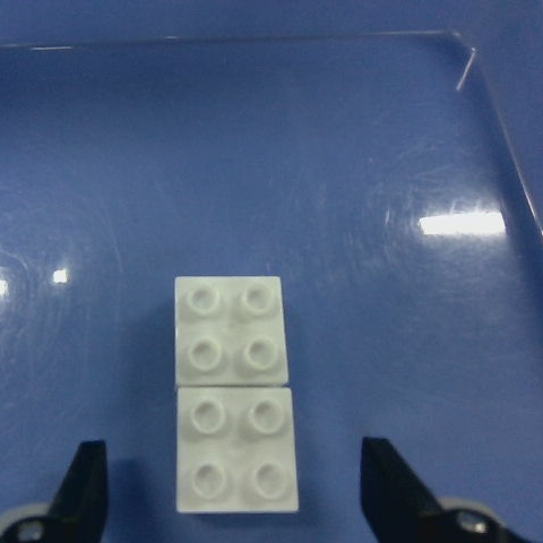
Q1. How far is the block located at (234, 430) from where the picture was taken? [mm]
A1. 146 millimeters

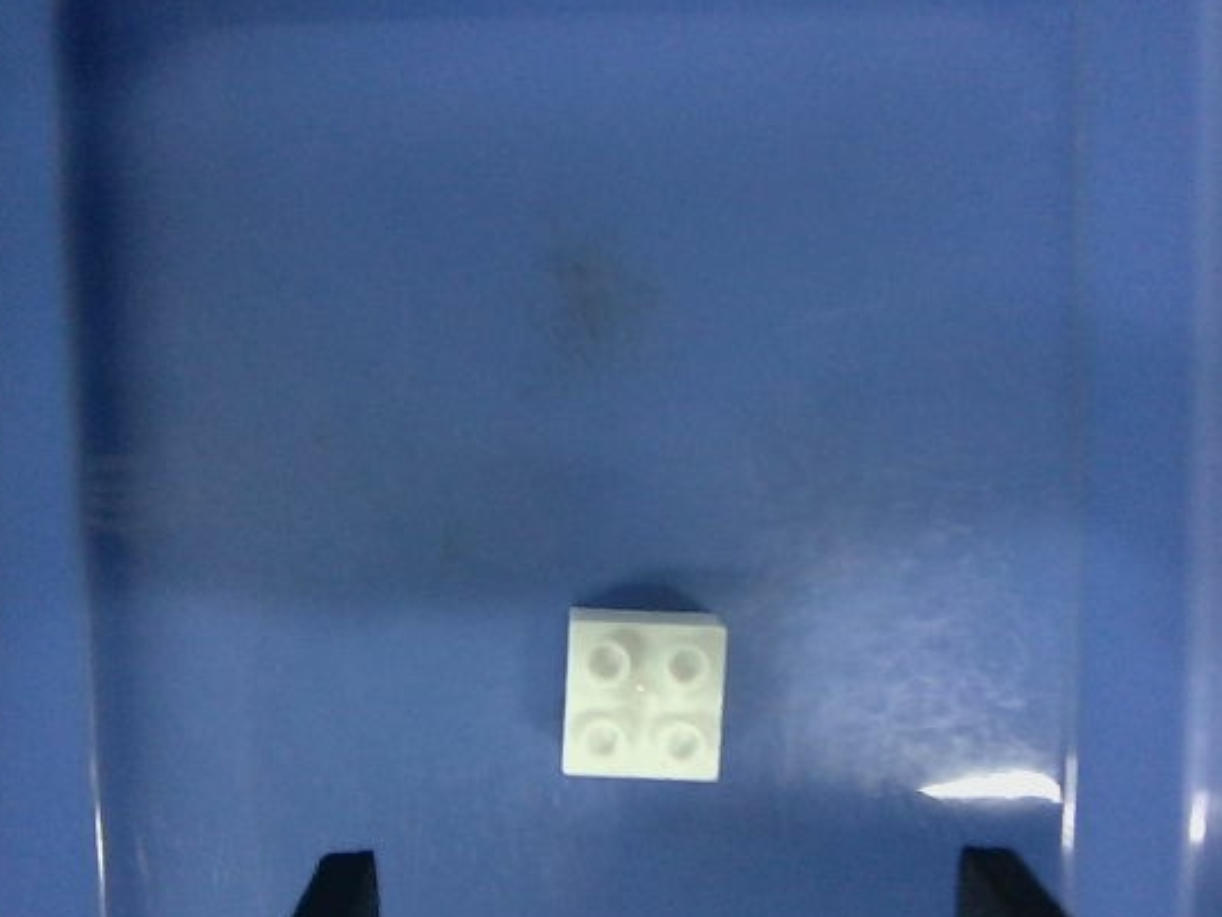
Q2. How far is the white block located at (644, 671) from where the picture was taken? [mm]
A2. 237 millimeters

